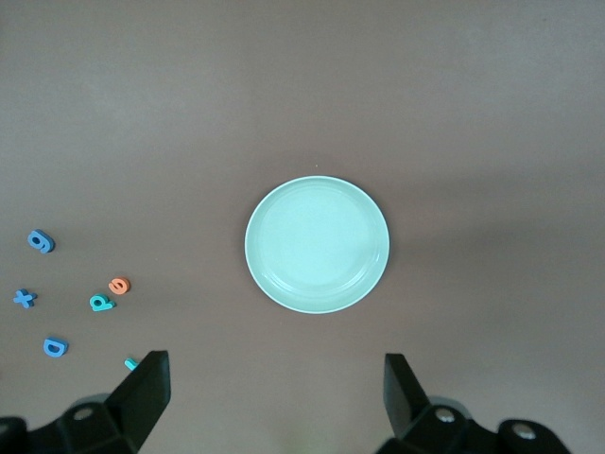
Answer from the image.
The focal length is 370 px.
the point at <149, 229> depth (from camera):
52 cm
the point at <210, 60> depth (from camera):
46 cm
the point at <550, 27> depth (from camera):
45 cm
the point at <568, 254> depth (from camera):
53 cm
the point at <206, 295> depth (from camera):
55 cm
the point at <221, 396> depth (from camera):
60 cm
